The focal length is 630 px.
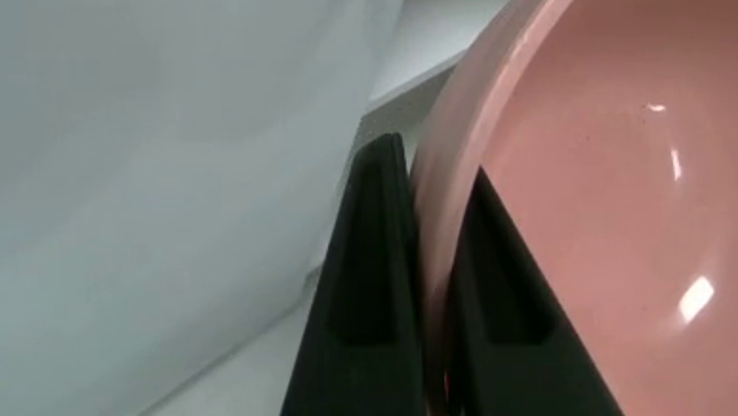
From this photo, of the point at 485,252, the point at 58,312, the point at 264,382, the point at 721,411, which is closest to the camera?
the point at 485,252

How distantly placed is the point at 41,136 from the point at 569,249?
0.181 metres

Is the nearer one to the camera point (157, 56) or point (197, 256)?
point (157, 56)

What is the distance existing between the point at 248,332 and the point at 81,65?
1.473 ft

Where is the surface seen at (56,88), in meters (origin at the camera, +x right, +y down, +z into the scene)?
(-0.105, -0.040, 0.208)

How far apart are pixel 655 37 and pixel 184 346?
450 millimetres

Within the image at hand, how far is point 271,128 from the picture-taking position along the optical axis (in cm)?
33.8

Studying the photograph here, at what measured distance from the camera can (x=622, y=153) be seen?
0.154m

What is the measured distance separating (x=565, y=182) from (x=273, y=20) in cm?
16.4

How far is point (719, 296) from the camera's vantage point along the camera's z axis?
0.160m

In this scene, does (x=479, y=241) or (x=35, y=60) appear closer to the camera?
(x=479, y=241)

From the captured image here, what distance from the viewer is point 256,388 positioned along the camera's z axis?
724 millimetres

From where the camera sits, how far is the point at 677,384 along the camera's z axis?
157 millimetres

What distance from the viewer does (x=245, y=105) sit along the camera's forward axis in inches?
11.88

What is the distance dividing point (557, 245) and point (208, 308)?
37.4 cm

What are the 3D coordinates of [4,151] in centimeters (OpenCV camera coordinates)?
(-12.5, -1.9, 21.3)

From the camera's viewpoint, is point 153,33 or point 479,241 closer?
point 479,241

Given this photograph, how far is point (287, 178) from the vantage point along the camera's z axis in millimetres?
404

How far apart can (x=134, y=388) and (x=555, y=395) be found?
0.485m

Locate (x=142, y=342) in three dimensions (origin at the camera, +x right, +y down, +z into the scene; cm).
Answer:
(-15.7, 9.3, 43.1)

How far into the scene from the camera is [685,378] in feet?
0.518

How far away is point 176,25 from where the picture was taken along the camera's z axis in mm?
226

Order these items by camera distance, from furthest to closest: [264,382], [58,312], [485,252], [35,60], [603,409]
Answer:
1. [264,382]
2. [58,312]
3. [35,60]
4. [485,252]
5. [603,409]
